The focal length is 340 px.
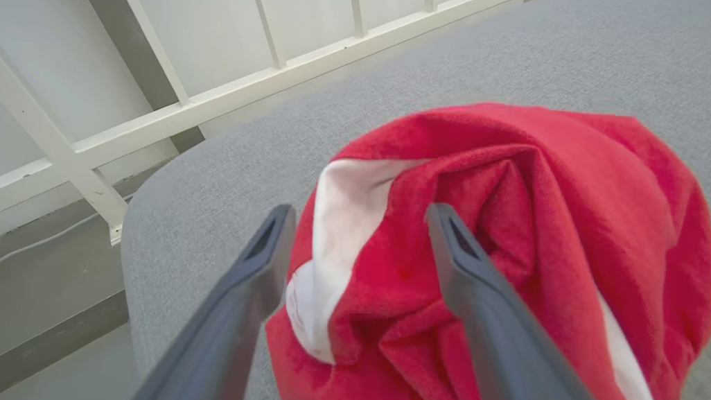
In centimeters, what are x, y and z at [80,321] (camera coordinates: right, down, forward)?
(-42.3, 18.8, 50.9)

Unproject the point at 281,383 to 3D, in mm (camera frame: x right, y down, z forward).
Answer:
(-32, 80, 150)

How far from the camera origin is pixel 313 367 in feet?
0.472

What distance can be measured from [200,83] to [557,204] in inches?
30.45

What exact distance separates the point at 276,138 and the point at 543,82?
8.53 inches

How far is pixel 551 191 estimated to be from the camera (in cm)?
10.4

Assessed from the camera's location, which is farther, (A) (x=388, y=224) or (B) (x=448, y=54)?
(B) (x=448, y=54)

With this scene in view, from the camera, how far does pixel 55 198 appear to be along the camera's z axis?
66.1 centimetres

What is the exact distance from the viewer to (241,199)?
23.0cm

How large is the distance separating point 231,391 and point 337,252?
5.8 cm

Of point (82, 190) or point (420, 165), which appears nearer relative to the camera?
point (420, 165)

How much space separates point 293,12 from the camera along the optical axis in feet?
2.176

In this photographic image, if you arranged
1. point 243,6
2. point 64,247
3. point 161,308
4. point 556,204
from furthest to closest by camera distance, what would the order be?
point 243,6
point 64,247
point 161,308
point 556,204

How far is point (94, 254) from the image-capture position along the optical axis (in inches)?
22.55

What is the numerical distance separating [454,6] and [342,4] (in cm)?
25.8

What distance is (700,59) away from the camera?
276 mm

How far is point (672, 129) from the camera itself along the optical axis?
219 millimetres

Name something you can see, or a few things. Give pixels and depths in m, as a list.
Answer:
- crumpled garment (515, 229): 0.110 m
- seat (668, 42): 0.298 m
